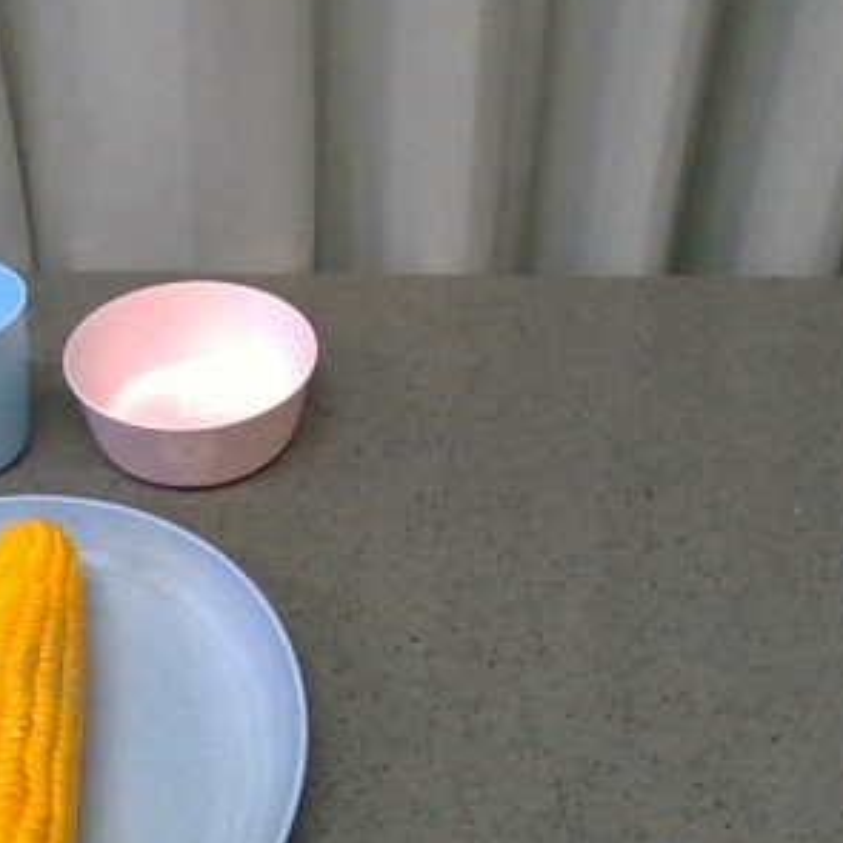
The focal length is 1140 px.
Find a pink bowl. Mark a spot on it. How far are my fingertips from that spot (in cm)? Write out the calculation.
Where the fingertips would meet: pixel (381, 526), depth ≈ 10.0 cm
Pink bowl: pixel (187, 372), depth ≈ 59.0 cm
Forward = object depth - fingertip depth = 59.0 - 10.0 = 49.0 cm
Right of the fingertips ≈ -6.2 cm
Down from the fingertips ≈ 3.0 cm
Straight-line distance = √(forward² + right² + down²) = √(49.0² + (-6.2)² + 3.0²) = 49.5 cm
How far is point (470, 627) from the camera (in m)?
0.450
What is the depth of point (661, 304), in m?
0.663
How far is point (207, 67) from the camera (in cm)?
61.7
